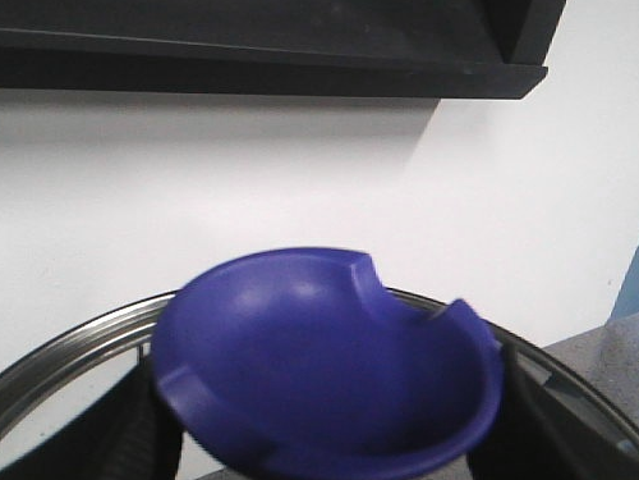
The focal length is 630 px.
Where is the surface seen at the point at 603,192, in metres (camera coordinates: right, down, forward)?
(0.291, -0.049, 0.642)

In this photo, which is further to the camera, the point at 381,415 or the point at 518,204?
the point at 518,204

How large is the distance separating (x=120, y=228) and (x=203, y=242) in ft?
0.174

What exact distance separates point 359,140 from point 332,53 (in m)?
0.123

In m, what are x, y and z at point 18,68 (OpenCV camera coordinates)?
(-0.107, -0.061, 0.226)

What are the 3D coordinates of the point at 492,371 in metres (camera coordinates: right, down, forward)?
(0.029, 0.022, 0.107)

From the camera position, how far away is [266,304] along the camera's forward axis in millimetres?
129

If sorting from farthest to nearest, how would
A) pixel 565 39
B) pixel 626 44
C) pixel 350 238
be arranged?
pixel 626 44 > pixel 565 39 > pixel 350 238

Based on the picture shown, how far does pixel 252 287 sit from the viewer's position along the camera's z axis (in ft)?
0.426

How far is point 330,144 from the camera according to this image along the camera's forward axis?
1.339ft

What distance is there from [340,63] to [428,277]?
10.66 inches

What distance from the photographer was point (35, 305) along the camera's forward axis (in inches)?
13.14

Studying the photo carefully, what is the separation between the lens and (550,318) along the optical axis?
0.696 meters

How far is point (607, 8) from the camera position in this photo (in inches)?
20.06

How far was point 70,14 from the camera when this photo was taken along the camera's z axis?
23.5 cm

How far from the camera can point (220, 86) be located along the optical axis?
27.8 cm

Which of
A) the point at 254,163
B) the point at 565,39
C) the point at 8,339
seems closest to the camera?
the point at 8,339

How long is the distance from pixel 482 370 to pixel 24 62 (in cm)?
19.5

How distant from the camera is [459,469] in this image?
51.8 cm

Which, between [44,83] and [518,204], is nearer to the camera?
[44,83]

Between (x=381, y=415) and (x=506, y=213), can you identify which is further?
(x=506, y=213)

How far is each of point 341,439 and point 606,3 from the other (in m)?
0.509
